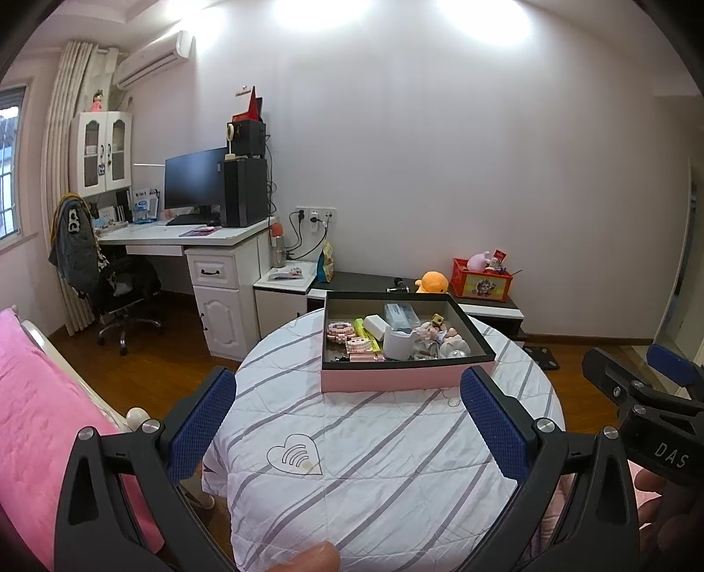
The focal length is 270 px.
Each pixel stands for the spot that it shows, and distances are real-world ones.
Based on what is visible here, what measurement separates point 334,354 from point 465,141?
4.700 ft

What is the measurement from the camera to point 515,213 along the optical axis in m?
1.375

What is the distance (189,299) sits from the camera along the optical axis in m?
1.961

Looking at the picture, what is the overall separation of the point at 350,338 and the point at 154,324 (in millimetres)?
1766

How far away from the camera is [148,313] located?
172.8cm

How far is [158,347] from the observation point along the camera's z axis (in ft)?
4.758

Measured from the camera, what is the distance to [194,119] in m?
1.406

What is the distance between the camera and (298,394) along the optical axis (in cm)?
37.6

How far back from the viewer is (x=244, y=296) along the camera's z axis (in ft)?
4.325

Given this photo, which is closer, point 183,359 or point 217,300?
point 217,300

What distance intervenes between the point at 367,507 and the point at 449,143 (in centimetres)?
160.8

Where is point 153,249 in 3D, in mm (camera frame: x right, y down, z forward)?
(-1064, -221, 1215)

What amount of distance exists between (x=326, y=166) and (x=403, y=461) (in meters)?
1.502

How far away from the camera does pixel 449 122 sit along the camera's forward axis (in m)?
1.240

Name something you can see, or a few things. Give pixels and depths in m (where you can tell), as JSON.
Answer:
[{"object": "yellow highlighter", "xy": [364, 332]}, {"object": "round table", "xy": [352, 462], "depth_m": 0.274}, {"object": "white cup", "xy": [397, 343], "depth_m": 0.440}, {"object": "monitor", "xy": [194, 185], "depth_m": 1.438}, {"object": "white desk", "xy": [185, 240], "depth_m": 1.170}, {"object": "pink box", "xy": [407, 379], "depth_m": 0.382}]

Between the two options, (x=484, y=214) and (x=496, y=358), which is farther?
(x=484, y=214)

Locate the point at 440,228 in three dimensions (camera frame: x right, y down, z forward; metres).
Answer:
(0.555, -0.358, 1.497)

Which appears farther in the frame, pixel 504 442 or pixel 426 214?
pixel 426 214
